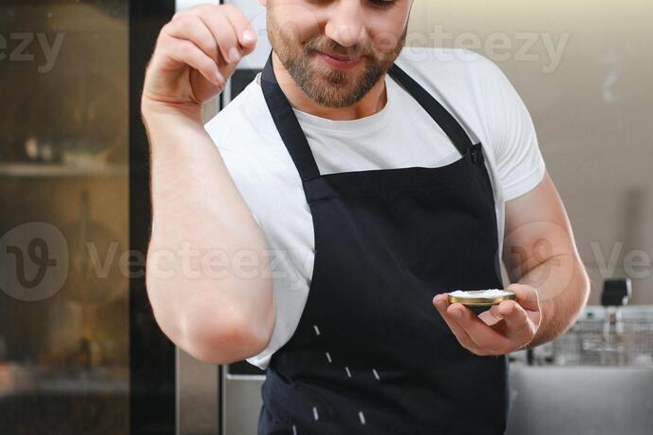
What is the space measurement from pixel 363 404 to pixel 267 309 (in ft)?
0.68

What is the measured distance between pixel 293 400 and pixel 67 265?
86cm

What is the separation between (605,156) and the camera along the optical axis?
10.3 ft

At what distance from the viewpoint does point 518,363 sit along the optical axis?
2.63 meters

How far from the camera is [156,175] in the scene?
1.58 m

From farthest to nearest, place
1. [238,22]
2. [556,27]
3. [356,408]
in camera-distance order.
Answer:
1. [556,27]
2. [356,408]
3. [238,22]

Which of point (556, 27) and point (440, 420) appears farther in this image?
point (556, 27)

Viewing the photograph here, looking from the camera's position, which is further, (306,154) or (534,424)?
(534,424)

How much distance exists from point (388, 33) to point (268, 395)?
0.60 m

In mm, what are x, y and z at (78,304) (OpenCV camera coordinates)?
(-530, 186, 2389)

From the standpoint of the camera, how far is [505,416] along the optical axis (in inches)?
68.5

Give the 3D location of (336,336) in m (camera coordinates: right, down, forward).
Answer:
(0.02, 0.18, 1.70)

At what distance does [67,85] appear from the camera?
239cm

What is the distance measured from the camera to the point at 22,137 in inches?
94.8

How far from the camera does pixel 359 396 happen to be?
5.47ft

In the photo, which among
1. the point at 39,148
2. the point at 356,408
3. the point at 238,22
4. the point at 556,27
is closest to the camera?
the point at 238,22

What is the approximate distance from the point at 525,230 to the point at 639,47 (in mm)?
1396

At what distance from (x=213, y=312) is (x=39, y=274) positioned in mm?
974

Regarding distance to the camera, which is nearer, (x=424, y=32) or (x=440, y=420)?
(x=440, y=420)

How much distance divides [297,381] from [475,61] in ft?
2.18

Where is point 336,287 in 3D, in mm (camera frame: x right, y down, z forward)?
(15, 107, 1700)

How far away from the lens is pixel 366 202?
1757 mm

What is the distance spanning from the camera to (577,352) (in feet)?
8.68
